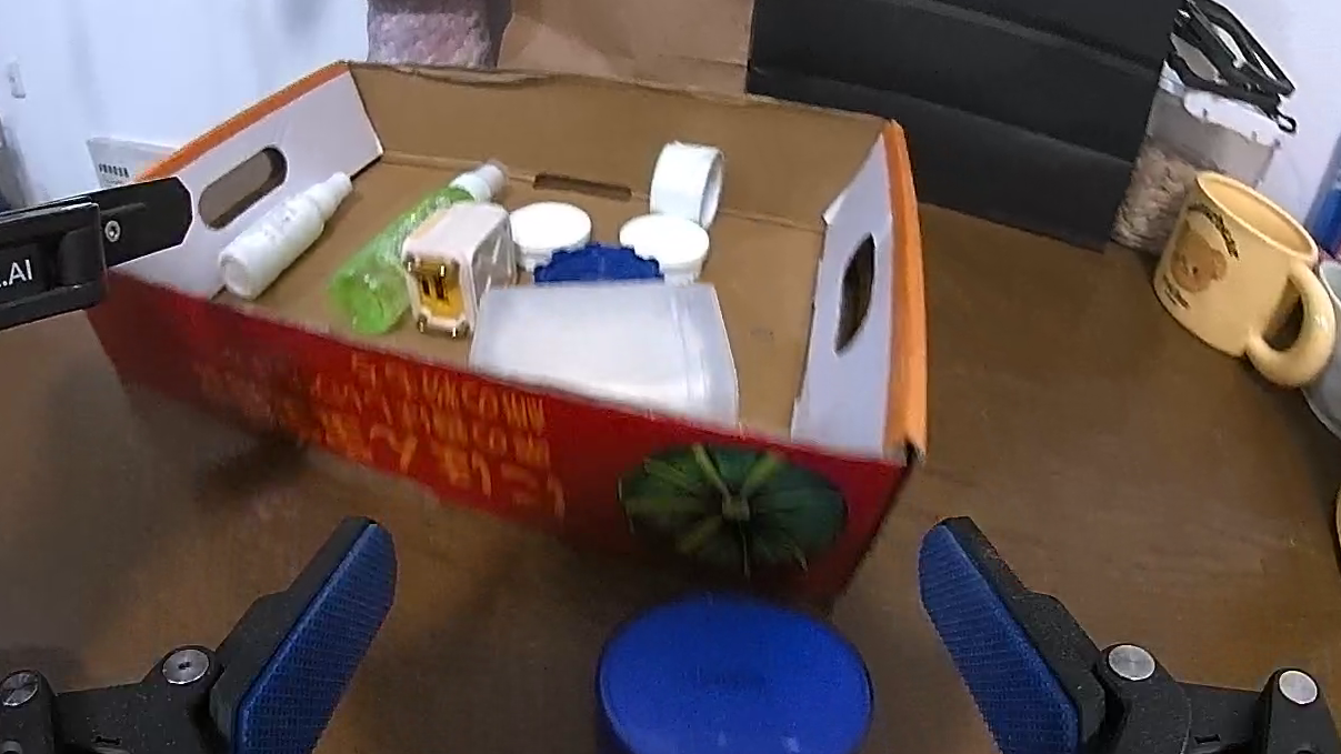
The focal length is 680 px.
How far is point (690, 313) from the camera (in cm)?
22.6
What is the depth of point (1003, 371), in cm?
27.9
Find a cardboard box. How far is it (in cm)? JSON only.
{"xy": [530, 448], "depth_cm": 17.4}
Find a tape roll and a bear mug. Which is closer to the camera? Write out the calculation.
Tape roll: pixel (690, 172), depth ≈ 31.7 cm
Bear mug: pixel (1239, 262), depth ≈ 27.2 cm
Comparison: 27.2 < 31.7
Answer: bear mug
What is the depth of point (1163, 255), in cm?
33.8
